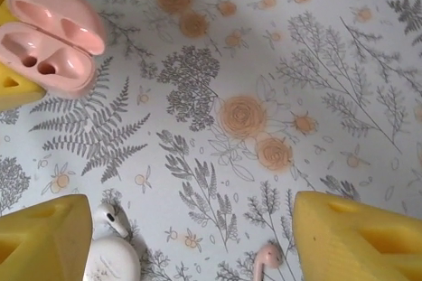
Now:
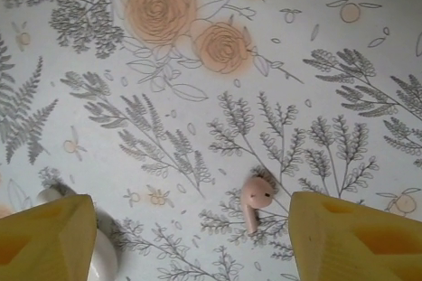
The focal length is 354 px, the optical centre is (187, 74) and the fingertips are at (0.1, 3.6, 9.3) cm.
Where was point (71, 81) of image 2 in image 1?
[164, 137]
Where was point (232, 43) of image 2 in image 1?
[280, 153]
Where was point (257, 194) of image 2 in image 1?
[272, 253]
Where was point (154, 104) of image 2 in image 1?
[216, 172]
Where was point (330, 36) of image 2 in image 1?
[338, 170]
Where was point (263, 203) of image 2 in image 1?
[273, 264]
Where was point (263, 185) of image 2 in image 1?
[276, 251]
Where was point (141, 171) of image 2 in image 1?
[187, 216]
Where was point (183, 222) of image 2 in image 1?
[203, 267]
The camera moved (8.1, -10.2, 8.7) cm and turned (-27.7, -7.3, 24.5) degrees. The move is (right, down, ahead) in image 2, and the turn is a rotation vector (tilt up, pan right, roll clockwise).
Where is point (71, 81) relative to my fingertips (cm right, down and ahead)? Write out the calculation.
In image 1: (164, 137)
Lens distortion: small
With the camera's turn undone = (164, 137) rotated by (27.7, 7.3, -24.5) degrees = (200, -39)
Disparity in x = 200 − 71 = 129 px
Pixels from centre = 200 − 187 = 13 px
Depth = (focal length × move right − pixels from centre × move ahead) / disparity = (354 × 8.1 − 13 × 8.7) / 129 = (2867.4 − 113.1) / 129 = 2754.3 / 129 = 21.4 cm
Right of the camera = (x − centre x) × depth / focal length = (71 − 187) × 21.4 / 354 = -7.0 cm
Down from the camera = (y − centre y) × depth / focal length = (81 − 74) × 21.4 / 354 = 0.4 cm
From the fingertips = (right, down, depth) − fingertips = (-7.0, 0.4, 21.4) − (0.1, 3.6, 9.3) = (-7.1, -3.2, 12.1) cm
Between the fingers? no
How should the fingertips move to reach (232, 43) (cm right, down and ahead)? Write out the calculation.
In image 1: (280, 153)
Lens distortion: small
With the camera's turn undone = (280, 153) rotated by (27.7, 7.3, -24.5) degrees = (323, -78)
Disparity in y = -78 − 43 = -121 px
Pixels from centre = -78 − 74 = -152 px
Depth = (focal length × move down − pixels from centre × move ahead) / disparity = (354 × (-10.2) − (-152) × 8.7) / (-121) = (-3610.8 − (-1322.4)) / (-121) = -2288.4 / (-121) = 18.9 cm
Right of the camera = (x − centre x) × depth / focal length = (232 − 187) × 18.9 / 354 = 2.4 cm
Down from the camera = (y − centre y) × depth / focal length = (43 − 74) × 18.9 / 354 = -1.7 cm
From the fingertips = (right, down, depth) − fingertips = (2.4, -1.7, 18.9) − (0.1, 3.6, 9.3) = (2.3, -5.3, 9.6) cm
Between the fingers? no
